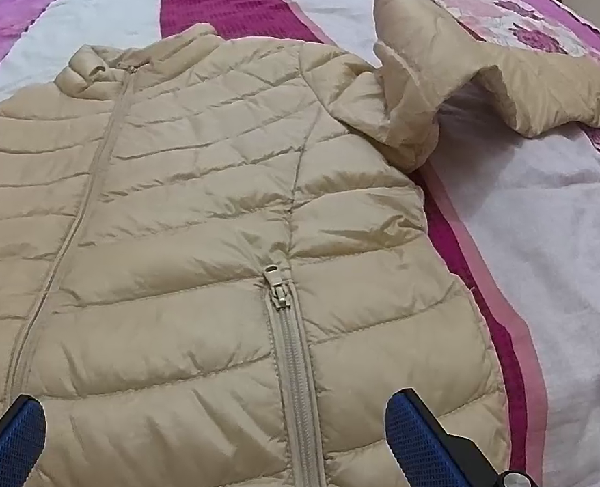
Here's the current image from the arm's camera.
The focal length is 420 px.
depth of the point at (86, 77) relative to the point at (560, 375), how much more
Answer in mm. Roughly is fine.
Relative to the point at (560, 375), the point at (86, 77) is further back by 191 mm.
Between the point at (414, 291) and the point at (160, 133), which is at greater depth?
Measured from the camera, the farther of the point at (414, 291) and the point at (160, 133) is the point at (160, 133).
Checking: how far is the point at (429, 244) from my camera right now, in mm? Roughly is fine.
Seen from the camera, the point at (429, 244) lies at a depth of 215 mm.
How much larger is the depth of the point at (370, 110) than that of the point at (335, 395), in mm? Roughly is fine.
The additional distance from the camera to the point at (370, 110), beyond the point at (335, 395), is 123 mm.
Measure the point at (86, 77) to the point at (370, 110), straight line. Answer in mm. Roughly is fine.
The segment joining the point at (86, 77) and the point at (370, 110) has a length of 291 mm.
